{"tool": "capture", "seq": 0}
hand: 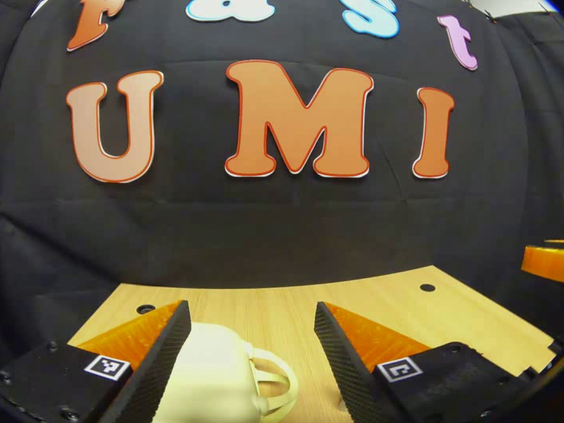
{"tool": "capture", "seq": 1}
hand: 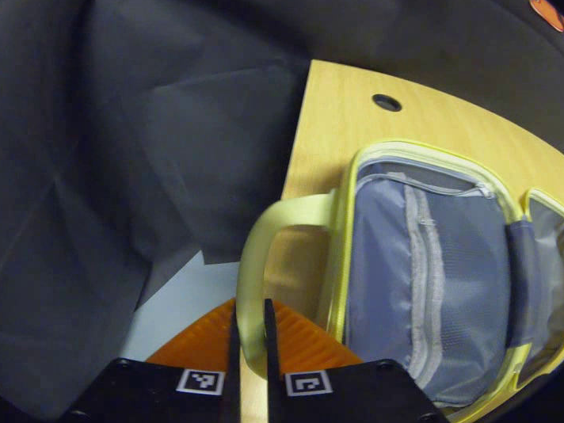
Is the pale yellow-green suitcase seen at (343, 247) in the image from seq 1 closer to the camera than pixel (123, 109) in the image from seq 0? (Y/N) Y.
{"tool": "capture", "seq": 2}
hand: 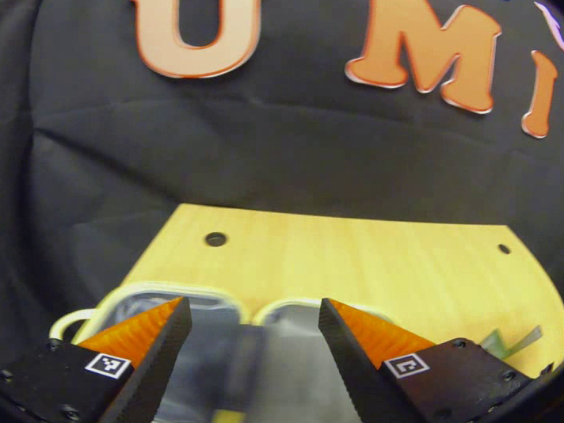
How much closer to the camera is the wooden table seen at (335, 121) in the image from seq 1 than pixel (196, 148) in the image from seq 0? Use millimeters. 243 millimeters.
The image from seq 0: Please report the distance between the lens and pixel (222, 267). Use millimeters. Approx. 807 millimeters.
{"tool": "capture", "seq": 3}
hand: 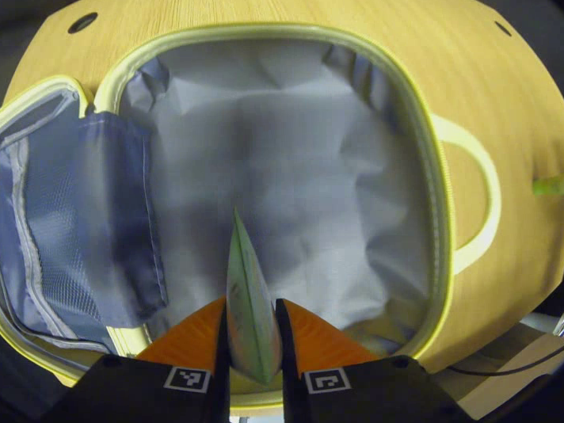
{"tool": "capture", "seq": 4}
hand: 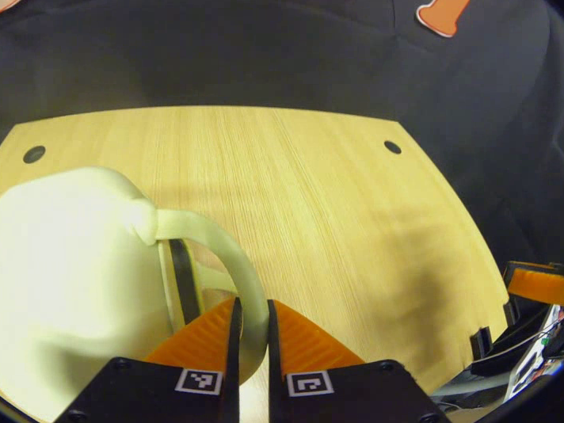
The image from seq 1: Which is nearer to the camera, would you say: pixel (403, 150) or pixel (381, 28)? Pixel (403, 150).
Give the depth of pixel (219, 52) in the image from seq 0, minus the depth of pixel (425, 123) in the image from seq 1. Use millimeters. 101 millimeters.
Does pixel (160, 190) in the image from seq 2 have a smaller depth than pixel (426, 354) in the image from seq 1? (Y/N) N.
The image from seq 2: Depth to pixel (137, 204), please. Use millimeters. Approx. 677 millimeters.
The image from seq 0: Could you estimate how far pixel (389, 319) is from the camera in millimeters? Approx. 566 millimeters.
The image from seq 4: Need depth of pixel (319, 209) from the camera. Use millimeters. Approx. 464 millimeters.
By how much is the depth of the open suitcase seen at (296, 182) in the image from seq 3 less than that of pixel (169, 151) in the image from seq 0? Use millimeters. 398 millimeters.
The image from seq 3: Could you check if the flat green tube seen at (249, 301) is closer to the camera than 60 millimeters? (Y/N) N.
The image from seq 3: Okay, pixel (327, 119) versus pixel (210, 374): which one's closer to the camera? Pixel (210, 374).
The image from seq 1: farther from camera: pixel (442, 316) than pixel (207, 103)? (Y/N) N.
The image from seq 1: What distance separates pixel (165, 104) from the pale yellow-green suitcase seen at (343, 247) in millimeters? Approx. 505 millimeters.
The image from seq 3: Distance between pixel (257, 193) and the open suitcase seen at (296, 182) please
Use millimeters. Approx. 33 millimeters.
